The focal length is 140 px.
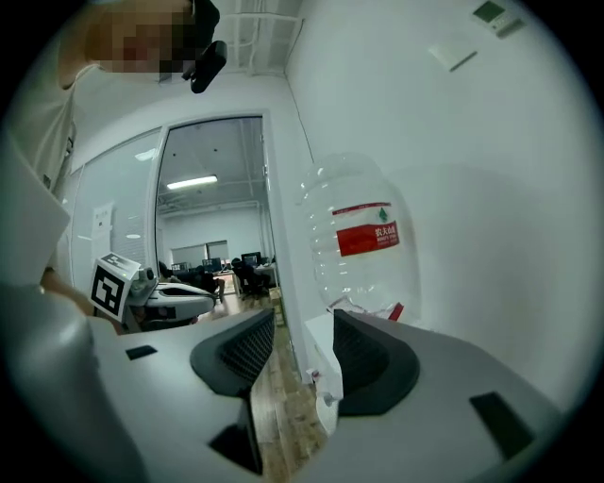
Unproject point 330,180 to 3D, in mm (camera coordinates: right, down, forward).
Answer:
(65, -139, 310)

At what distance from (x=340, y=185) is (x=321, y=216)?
0.083 metres

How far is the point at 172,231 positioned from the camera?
12.357 feet

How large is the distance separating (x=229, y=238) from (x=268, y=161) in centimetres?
385.6

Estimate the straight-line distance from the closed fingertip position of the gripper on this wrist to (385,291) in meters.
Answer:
0.310

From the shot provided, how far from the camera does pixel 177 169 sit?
2.744 m

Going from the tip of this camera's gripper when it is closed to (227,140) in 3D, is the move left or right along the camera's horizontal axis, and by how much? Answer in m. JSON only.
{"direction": "left", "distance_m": 1.565}

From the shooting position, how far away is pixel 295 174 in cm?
100.0

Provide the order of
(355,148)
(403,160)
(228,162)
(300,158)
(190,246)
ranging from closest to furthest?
1. (403,160)
2. (355,148)
3. (300,158)
4. (228,162)
5. (190,246)

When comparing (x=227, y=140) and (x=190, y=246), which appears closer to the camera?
(x=227, y=140)

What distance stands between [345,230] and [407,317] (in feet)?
1.055

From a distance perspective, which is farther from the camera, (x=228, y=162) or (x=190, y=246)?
(x=190, y=246)

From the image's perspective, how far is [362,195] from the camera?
0.955ft

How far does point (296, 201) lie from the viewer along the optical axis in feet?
3.234

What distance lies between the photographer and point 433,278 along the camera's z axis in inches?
11.18

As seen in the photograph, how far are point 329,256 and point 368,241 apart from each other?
92mm

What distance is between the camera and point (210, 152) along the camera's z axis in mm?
2644

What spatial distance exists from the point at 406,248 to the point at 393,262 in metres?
0.090

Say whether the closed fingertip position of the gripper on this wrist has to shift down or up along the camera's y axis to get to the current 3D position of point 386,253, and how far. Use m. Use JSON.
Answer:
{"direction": "up", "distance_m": 0.027}

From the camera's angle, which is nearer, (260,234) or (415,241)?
(415,241)

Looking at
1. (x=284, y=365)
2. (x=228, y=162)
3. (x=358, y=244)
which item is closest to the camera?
(x=358, y=244)

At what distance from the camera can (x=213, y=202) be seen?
4100 mm

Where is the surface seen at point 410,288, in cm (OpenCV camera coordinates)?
(30.4, 13.2, 33.9)

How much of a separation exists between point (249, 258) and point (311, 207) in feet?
13.590

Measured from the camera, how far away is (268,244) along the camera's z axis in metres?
4.439

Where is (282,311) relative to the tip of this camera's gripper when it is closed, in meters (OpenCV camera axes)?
(-0.279, 0.981, 1.874)

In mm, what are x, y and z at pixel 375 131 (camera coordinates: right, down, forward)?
(240, -363, 374)
